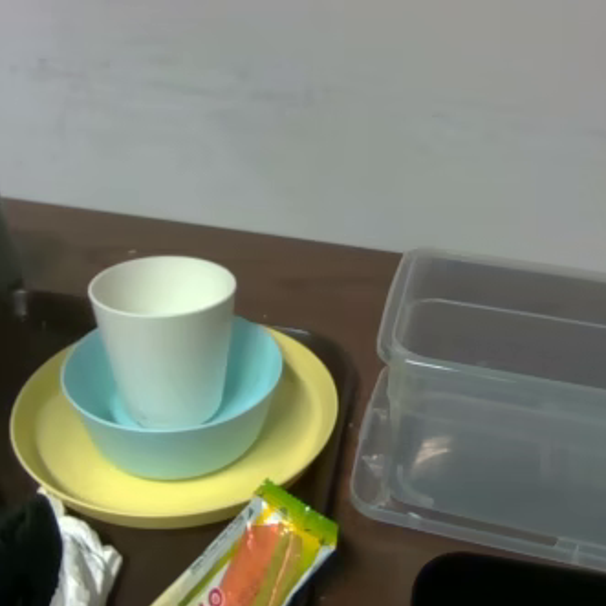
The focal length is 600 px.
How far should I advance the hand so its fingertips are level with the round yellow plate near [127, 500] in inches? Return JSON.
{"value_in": 6.5}
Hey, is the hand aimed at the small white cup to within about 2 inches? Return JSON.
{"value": false}
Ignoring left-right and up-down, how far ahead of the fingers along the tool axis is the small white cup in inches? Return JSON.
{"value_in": 9.8}
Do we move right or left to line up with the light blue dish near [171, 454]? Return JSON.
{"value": "left"}
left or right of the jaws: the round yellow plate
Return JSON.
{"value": "left"}
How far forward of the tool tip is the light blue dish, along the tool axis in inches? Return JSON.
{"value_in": 6.9}
